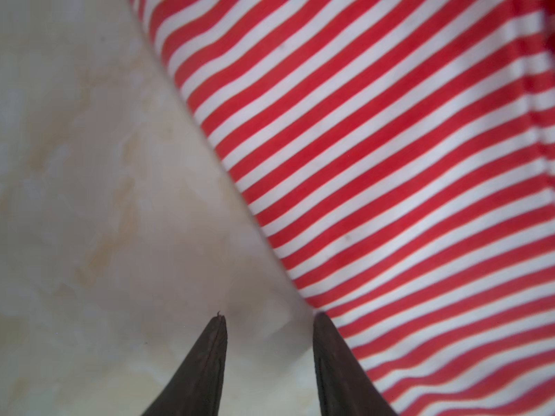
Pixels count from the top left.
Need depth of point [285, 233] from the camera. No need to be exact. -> Point [285, 233] sits about 9 cm away.
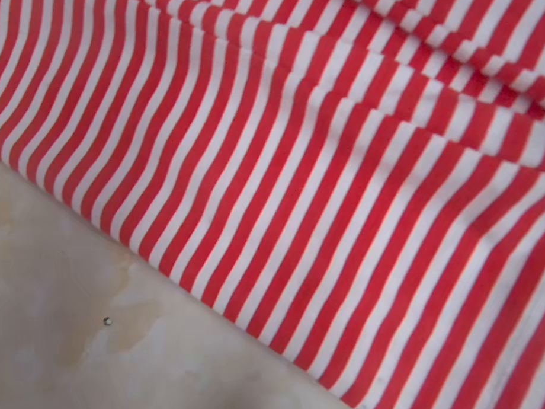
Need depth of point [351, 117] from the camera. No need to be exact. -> Point [351, 117] sits about 14 cm away.
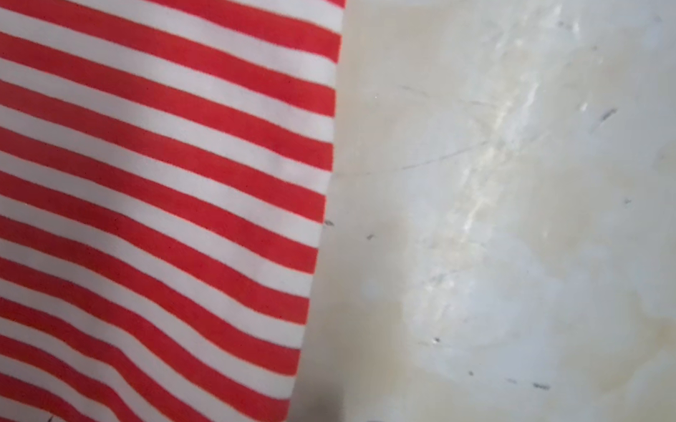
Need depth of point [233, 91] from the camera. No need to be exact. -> Point [233, 91] sits about 10 cm away.
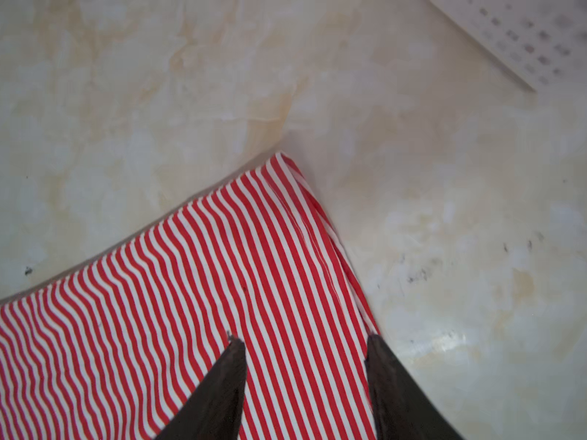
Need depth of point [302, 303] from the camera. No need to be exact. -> Point [302, 303] sits about 19 cm away.
